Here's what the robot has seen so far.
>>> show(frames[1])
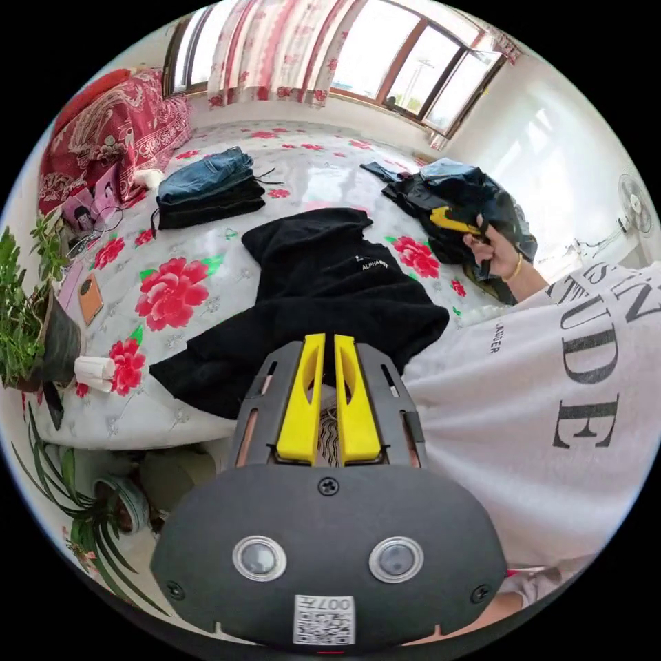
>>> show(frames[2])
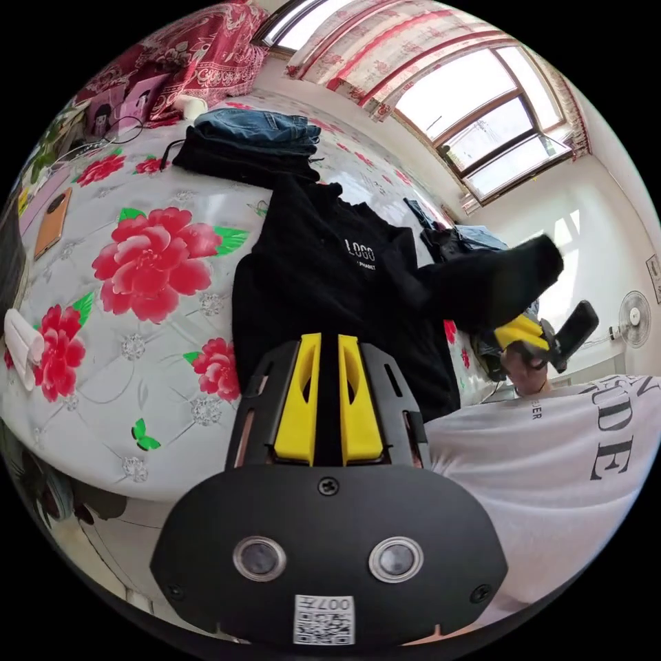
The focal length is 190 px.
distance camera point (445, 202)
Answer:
211.1 centimeters
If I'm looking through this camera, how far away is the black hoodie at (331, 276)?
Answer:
39.8 centimeters
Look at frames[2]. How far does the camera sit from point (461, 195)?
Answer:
195.0 centimeters
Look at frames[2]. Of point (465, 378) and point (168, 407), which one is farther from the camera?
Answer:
point (465, 378)
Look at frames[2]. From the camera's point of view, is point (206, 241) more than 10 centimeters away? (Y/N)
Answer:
Y
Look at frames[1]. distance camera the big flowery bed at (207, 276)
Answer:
47.7 centimeters
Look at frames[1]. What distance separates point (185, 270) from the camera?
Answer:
46.2 centimeters
